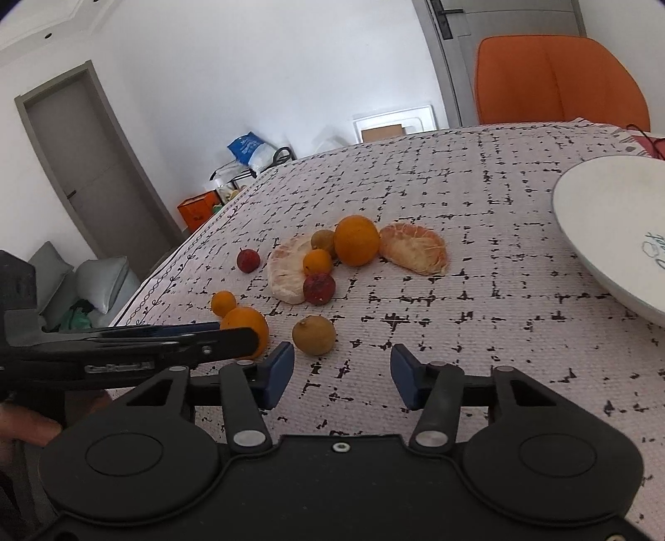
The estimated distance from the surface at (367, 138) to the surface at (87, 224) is 2.20 metres.
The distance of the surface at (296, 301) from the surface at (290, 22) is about 1.81 metres.
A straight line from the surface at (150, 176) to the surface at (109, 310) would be 1.61 metres long.
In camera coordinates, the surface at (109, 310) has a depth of 1.31 metres.
